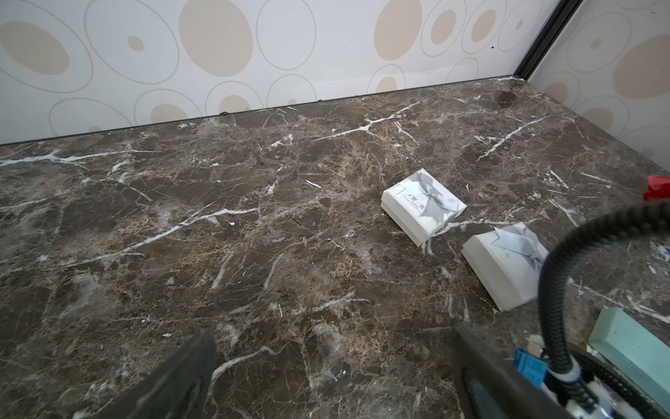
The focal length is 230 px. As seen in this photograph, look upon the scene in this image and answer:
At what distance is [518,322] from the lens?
250 mm

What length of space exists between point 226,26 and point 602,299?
608mm

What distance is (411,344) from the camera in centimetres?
22.9

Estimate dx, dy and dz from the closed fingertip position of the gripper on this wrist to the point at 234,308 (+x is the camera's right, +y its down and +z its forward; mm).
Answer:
(-98, 44, 140)

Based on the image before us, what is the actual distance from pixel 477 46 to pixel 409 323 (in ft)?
2.062

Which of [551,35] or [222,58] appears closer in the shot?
[222,58]

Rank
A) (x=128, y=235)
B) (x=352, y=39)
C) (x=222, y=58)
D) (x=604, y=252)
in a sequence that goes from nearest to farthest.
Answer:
(x=128, y=235) < (x=604, y=252) < (x=222, y=58) < (x=352, y=39)

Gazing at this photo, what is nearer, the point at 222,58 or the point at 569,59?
the point at 222,58

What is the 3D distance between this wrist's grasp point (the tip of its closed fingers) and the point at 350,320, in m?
0.154

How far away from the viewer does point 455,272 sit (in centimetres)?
27.7

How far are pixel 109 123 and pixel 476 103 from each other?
701 mm

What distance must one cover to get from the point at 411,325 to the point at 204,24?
0.473 meters

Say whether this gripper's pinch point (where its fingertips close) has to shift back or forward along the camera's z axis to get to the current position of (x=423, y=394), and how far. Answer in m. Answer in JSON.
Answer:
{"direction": "forward", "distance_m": 0.112}

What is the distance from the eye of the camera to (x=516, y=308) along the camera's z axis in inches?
10.19

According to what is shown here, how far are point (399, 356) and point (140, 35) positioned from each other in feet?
1.662

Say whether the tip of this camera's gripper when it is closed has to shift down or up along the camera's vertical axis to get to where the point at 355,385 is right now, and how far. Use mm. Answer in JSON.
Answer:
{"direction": "down", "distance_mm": 96}

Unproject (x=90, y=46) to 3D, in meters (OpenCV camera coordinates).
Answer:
(-0.333, -0.208, 0.323)

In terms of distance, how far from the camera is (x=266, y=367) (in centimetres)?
20.9

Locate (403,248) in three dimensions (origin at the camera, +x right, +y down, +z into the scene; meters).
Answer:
(0.087, 0.048, 0.290)

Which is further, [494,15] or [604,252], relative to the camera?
[494,15]

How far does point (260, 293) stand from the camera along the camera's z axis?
245 mm

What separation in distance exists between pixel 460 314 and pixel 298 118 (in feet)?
1.207

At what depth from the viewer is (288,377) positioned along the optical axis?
20.6 centimetres

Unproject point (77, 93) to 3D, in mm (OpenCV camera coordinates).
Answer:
(-382, -160, 351)

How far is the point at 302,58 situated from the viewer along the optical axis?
1.433ft

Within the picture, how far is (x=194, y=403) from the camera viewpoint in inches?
3.23

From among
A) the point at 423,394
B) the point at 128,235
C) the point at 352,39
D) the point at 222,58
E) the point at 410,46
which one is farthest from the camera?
the point at 410,46
